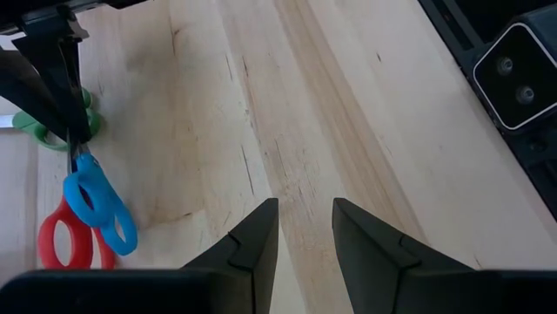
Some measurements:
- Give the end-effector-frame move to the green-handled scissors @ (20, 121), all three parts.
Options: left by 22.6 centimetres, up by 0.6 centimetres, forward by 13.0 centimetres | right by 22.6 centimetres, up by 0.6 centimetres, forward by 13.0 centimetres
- left by 22.6 centimetres, up by 0.6 centimetres, forward by 13.0 centimetres
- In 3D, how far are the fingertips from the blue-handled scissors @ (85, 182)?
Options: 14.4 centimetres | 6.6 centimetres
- 14.4 centimetres
